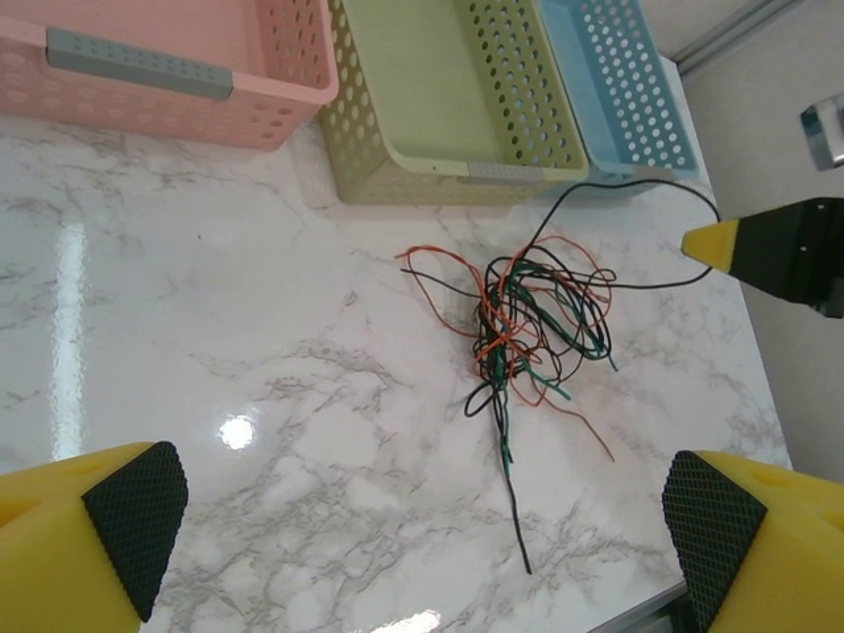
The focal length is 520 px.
Q1. Which is nearer the gripper: the pink basket at pixel (215, 71), or the pale green plastic basket at pixel (450, 112)?
A1. the pink basket

